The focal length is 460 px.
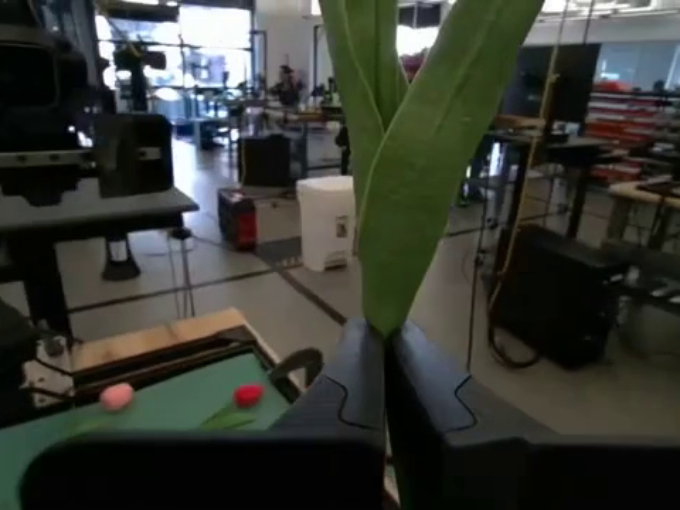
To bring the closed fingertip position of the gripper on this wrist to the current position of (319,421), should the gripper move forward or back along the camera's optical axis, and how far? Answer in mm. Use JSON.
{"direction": "back", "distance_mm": 49}

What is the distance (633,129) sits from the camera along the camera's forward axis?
14.196ft

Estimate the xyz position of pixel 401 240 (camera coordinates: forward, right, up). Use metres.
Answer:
(0.093, 0.012, 0.003)

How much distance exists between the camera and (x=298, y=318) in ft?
8.722

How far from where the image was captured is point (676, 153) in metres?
2.418

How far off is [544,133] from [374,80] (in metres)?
2.853

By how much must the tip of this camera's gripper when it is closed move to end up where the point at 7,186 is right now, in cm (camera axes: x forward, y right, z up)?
(21.2, -24.4, 6.8)

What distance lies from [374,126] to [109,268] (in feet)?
10.747

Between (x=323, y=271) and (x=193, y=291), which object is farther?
(x=323, y=271)

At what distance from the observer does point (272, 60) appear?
5276mm

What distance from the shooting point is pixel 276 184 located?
5221 mm

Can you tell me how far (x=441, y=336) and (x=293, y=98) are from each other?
3790mm

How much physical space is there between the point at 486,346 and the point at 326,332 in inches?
33.60

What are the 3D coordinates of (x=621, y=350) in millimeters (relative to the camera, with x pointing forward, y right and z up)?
(2425, 1491, -508)

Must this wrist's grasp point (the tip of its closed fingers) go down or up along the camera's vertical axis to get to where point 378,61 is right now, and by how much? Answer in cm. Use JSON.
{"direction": "up", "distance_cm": 5.9}

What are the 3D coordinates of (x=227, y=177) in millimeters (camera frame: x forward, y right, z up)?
(5166, -1262, 863)

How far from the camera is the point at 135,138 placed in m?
0.343

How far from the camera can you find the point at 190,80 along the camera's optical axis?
5139mm

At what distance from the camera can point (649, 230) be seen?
245.5cm

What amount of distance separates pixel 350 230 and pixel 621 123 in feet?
10.017

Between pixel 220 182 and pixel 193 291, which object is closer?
pixel 193 291

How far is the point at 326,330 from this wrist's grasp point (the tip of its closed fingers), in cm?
246.5

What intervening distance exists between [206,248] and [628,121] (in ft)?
13.439

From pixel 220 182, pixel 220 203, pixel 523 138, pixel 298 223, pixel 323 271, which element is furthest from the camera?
pixel 220 182

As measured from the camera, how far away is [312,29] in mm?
5242

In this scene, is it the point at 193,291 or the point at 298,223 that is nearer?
the point at 193,291

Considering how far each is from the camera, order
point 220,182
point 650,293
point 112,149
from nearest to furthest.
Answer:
point 112,149
point 650,293
point 220,182
